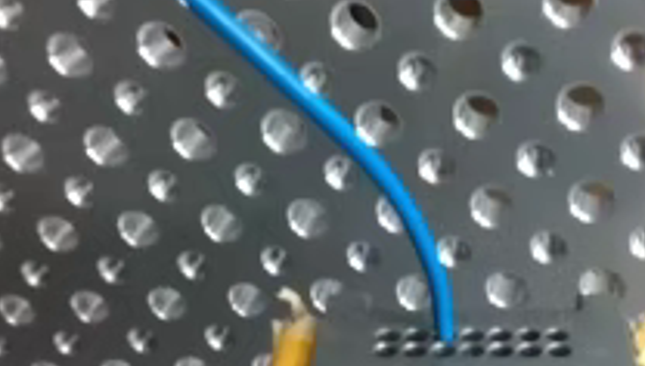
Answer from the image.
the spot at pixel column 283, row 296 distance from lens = 213 mm.
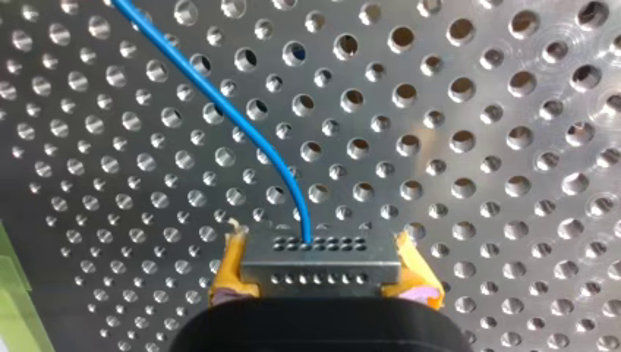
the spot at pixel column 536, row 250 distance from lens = 185 mm.
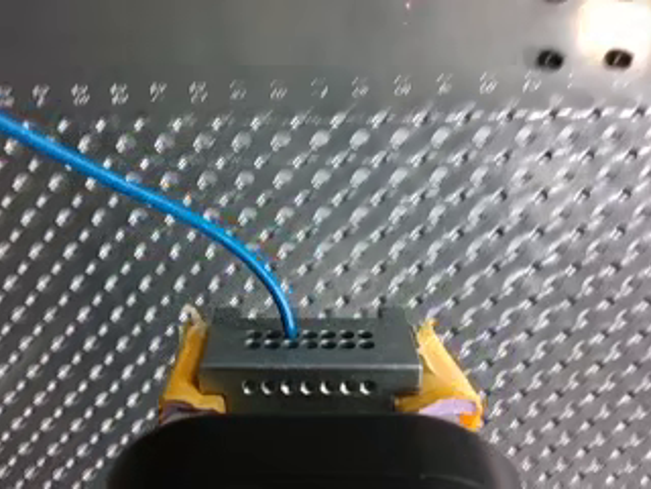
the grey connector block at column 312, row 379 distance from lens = 121 mm.
